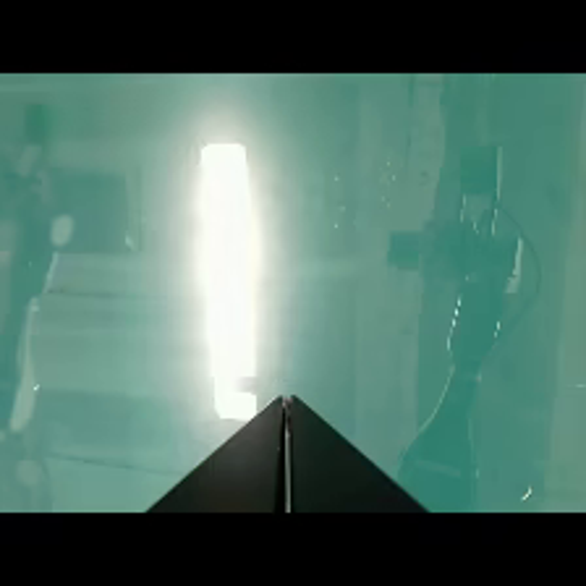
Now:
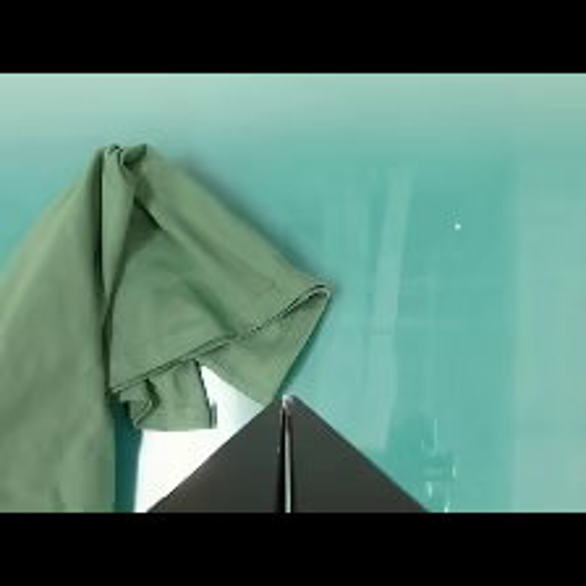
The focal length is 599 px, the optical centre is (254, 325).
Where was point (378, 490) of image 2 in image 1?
on the gripper
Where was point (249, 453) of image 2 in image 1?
on the gripper
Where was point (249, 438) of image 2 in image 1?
on the gripper
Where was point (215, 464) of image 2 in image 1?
on the gripper
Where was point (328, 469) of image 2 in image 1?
on the gripper
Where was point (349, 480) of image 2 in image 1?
on the gripper
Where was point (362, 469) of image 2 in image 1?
on the gripper
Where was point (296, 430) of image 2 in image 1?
on the gripper
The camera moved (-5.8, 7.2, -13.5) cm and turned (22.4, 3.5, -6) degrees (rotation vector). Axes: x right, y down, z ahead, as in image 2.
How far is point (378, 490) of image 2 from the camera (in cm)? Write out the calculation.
In image 1: it moves with the camera, so can't triangulate
Depth by eye ≈ 11.2 cm
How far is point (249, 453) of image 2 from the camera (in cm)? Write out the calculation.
In image 1: it moves with the camera, so can't triangulate
Depth by eye ≈ 12.9 cm
